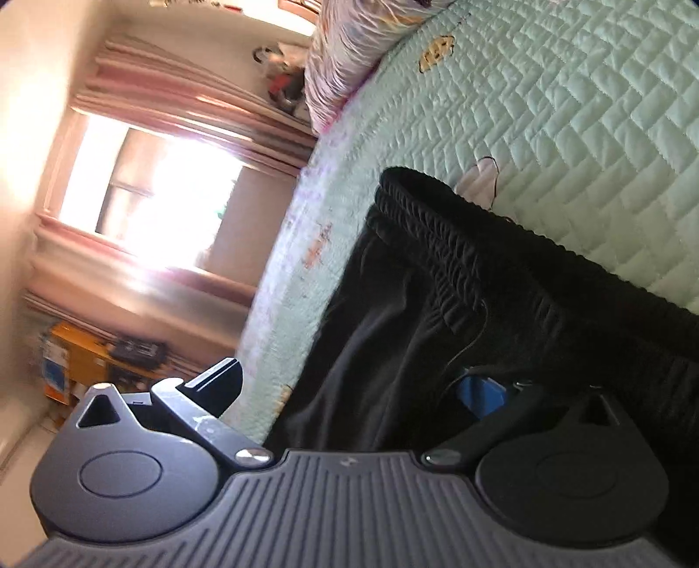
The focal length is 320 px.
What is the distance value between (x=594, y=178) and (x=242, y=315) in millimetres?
2426

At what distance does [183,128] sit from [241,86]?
0.534m

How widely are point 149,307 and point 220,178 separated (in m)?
1.131

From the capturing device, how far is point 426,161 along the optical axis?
27.4 centimetres

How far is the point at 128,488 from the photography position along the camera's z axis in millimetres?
41

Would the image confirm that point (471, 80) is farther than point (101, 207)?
No

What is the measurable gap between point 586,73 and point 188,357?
2.625 m

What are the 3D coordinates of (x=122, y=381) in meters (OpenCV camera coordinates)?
(-1.794, 0.749, 2.008)

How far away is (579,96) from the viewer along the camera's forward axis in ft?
0.389

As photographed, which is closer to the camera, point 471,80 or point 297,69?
point 471,80

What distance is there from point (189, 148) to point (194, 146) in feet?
0.185

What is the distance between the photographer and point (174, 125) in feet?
6.257

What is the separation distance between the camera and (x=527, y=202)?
145 millimetres

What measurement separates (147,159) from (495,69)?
270.7cm

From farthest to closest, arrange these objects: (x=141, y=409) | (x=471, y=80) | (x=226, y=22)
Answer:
(x=226, y=22)
(x=471, y=80)
(x=141, y=409)

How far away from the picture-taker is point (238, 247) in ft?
7.603

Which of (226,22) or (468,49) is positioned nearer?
(468,49)

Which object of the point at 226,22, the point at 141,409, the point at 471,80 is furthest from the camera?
the point at 226,22

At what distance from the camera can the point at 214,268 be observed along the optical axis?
7.563ft

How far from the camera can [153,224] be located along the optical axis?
7.211 feet

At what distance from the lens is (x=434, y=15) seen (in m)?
0.420

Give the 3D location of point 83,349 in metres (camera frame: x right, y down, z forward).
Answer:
(-1.973, 0.468, 1.757)

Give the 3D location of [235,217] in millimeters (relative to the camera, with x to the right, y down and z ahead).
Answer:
(-854, -512, 2273)
